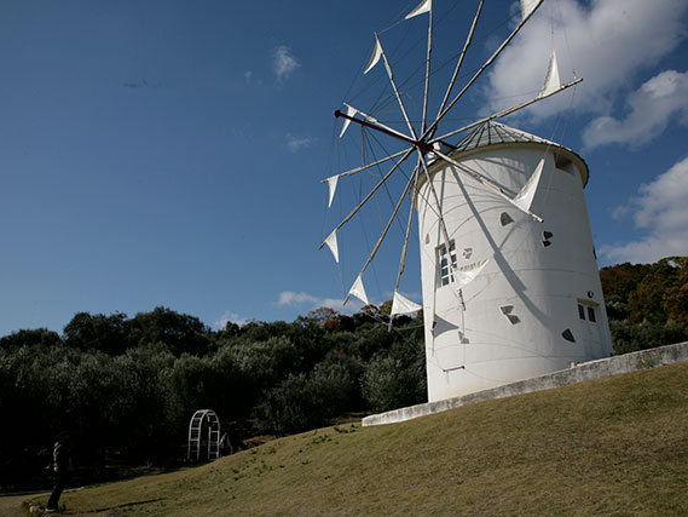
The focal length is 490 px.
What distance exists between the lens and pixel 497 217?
16.7 m

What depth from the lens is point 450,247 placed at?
58.6 ft

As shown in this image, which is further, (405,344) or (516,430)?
(405,344)

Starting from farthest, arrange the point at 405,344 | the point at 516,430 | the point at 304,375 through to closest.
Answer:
the point at 405,344, the point at 304,375, the point at 516,430

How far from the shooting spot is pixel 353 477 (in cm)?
1088

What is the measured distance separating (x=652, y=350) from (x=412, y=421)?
21.1 ft

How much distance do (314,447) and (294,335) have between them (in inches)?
1578

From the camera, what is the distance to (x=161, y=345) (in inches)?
1951

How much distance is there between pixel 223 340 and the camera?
61742mm

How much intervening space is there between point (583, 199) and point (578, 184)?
56cm

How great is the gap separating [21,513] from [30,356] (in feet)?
109

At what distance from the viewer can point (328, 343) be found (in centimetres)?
5425

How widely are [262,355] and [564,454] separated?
3385cm

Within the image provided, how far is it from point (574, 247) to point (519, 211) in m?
2.23

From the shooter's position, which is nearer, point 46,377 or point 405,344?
point 46,377

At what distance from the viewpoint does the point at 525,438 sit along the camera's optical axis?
31.5 ft

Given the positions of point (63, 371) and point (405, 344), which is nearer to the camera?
point (63, 371)

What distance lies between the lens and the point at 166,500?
13.0 metres

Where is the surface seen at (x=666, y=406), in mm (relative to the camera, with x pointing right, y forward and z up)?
(5834, 9000, -2669)

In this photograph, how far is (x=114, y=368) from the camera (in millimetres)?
31029

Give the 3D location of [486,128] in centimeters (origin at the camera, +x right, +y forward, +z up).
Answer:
(556, 1925, 505)

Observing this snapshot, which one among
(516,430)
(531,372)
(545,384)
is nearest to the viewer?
(516,430)

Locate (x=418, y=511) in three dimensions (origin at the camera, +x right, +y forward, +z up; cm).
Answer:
(114, 750, -386)
